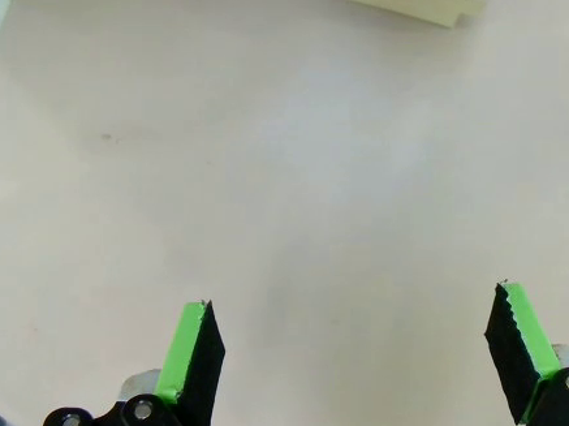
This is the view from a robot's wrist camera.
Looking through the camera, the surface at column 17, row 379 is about forty centimetres away.
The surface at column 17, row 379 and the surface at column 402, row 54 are forty-six centimetres apart.
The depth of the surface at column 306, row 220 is thirty-five centimetres.
